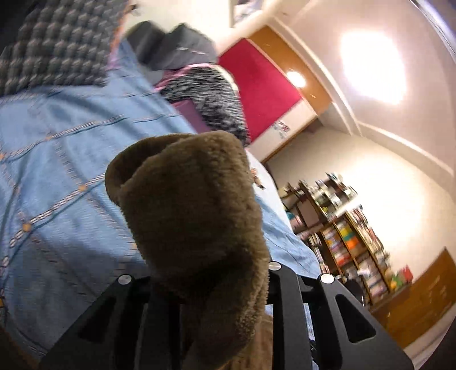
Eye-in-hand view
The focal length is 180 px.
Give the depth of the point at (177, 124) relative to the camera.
approx. 0.64 metres
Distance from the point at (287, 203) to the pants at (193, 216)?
approx. 3.98 metres
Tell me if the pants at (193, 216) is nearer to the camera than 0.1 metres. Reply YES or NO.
YES
